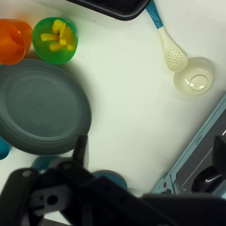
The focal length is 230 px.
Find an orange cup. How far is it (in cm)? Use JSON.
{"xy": [3, 40], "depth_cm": 45.1}
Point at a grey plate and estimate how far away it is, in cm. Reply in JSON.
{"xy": [37, 103], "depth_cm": 55.1}
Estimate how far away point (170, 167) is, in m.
0.608
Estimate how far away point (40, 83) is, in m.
0.520
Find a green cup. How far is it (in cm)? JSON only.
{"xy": [54, 56], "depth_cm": 42.3}
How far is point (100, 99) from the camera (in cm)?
52.2
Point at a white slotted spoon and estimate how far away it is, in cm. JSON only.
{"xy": [175, 58], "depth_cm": 44.8}
